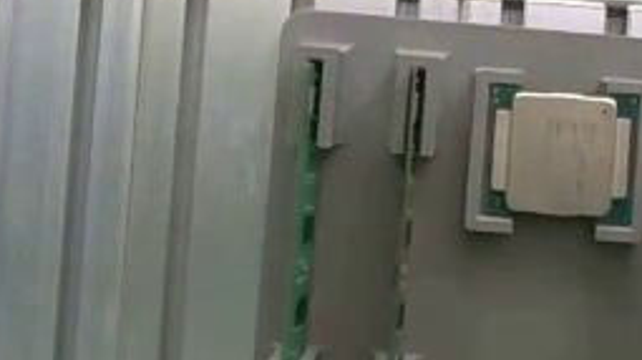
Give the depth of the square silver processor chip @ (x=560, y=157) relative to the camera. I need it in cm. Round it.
36 cm.
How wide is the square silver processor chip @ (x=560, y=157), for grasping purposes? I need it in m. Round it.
0.05 m.
